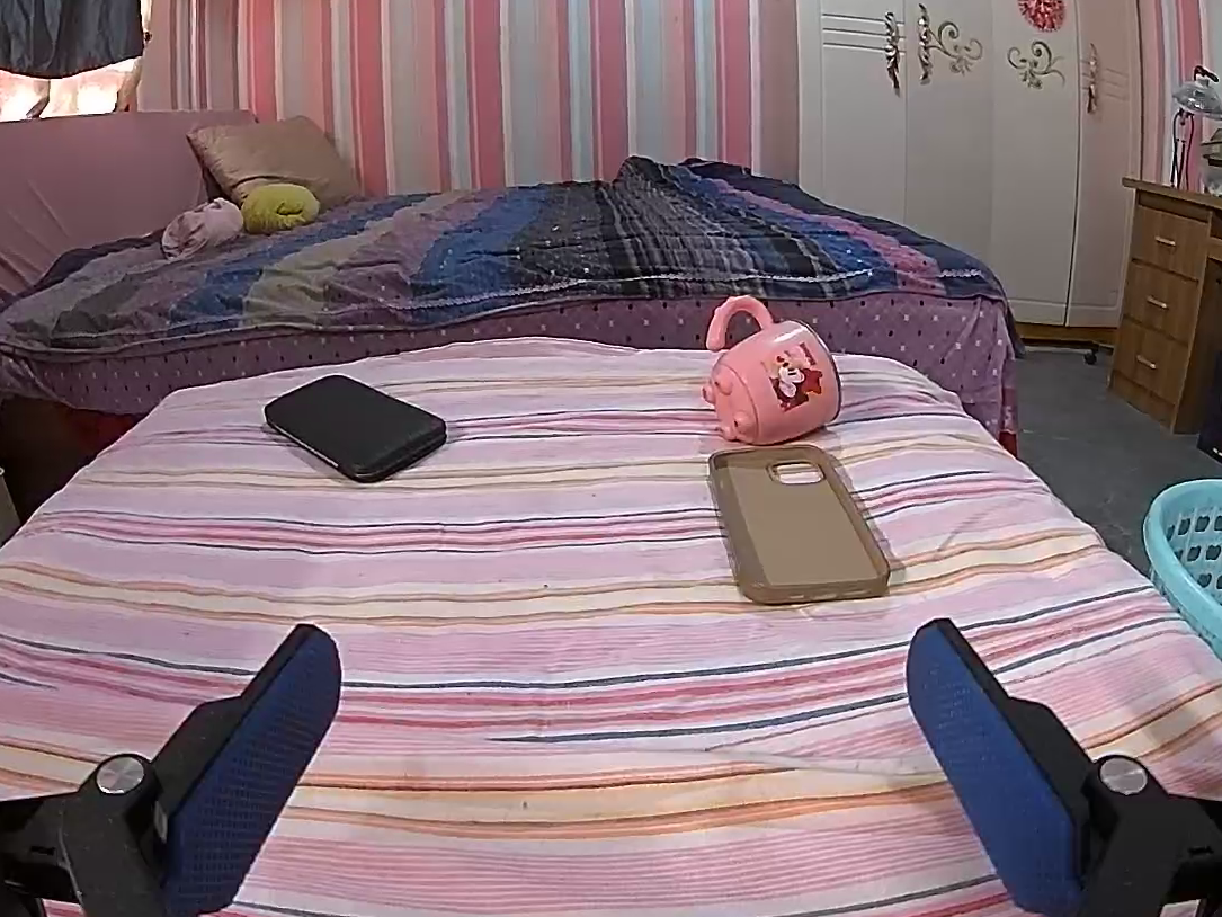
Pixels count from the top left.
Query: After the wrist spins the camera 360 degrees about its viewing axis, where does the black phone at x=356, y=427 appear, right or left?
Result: left
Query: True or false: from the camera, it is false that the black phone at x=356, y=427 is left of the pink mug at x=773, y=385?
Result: false
